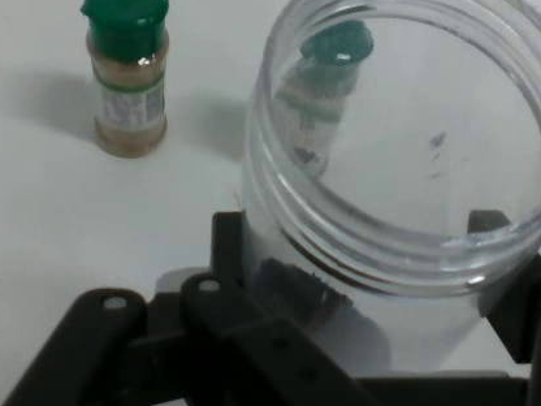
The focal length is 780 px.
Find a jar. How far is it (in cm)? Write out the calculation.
Pixel: (125, 1)
Edge pixels: (92, 63), (165, 63)
Size in pixels = 165 - 92 = 73 px
True size ≈ 3.3 cm
Distance from the camera = focal length × true size / size in pixels = 780 × 3.3 / 73 = 35.3 cm
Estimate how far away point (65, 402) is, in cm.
11.2
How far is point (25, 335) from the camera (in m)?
0.357
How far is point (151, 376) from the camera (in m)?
0.139
